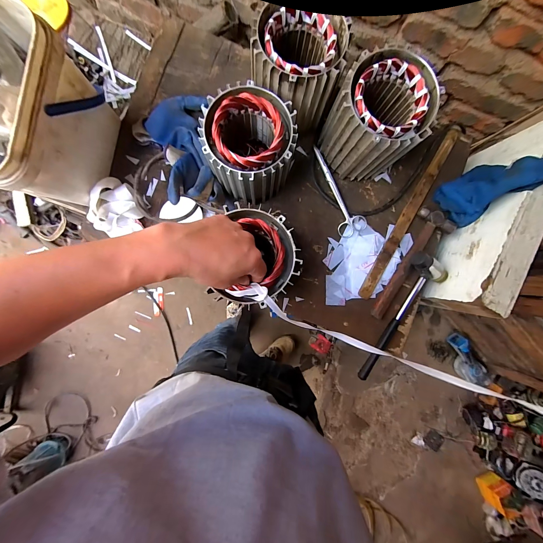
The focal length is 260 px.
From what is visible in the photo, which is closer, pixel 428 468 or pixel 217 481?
pixel 217 481

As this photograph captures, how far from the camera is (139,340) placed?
1286mm

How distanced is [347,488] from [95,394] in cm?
134.4

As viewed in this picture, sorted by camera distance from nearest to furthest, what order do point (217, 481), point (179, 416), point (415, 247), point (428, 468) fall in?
point (217, 481), point (179, 416), point (415, 247), point (428, 468)

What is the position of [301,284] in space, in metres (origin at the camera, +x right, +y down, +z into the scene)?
(0.060, 0.026, 0.518)

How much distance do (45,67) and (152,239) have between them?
0.266 metres

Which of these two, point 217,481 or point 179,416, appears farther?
point 179,416

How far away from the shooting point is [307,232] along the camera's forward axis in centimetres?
51.9

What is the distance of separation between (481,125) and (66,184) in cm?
87.9

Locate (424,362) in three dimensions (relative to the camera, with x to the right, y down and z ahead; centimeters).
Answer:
(70.7, 42.2, 121.5)

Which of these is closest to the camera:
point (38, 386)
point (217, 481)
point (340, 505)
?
point (217, 481)

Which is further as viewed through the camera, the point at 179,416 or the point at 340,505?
the point at 179,416

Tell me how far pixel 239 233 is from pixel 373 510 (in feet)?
4.549

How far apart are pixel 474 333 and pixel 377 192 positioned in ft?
3.005

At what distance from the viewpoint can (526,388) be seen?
1038mm

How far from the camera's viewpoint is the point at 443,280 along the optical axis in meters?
0.511

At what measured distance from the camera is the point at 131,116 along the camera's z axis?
0.484m

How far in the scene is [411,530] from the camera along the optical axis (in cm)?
105.8

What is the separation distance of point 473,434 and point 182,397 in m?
1.321

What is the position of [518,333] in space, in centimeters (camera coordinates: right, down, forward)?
(77.8, 19.5, 82.6)

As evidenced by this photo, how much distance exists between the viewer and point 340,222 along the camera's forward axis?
519 mm

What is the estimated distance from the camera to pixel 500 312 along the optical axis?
0.427m

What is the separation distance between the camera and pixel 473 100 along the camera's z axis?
58.5 cm
